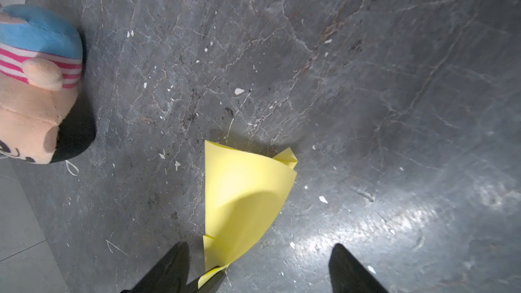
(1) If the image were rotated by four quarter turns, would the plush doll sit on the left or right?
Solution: Left
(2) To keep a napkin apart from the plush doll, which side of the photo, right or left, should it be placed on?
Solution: Right
